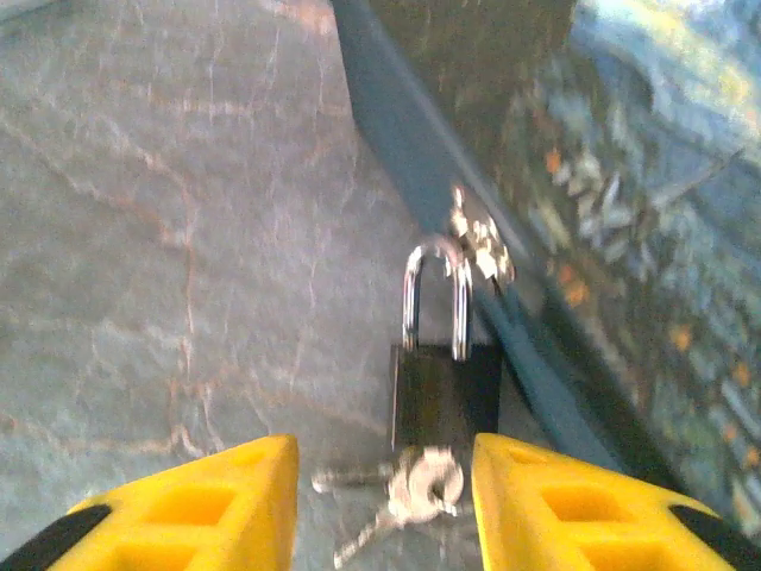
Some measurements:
Viewed upside down, would the shackle look lower in the photo than the padlock?
1. yes
2. no
1
If pixel rows were numbered from the bottom of the photo upward, which of the shackle or the padlock would sit on a higher-numbered row?
1. the padlock
2. the shackle
2
